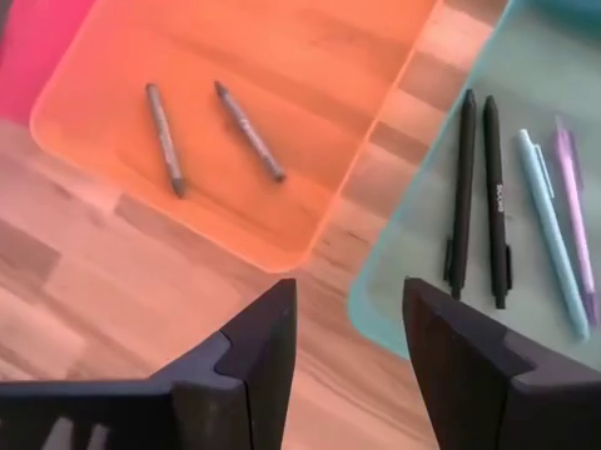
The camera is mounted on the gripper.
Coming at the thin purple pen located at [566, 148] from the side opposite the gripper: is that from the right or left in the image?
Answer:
Right
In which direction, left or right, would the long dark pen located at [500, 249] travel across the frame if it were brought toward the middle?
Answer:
Left
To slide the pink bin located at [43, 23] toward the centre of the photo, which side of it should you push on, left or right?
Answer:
Left
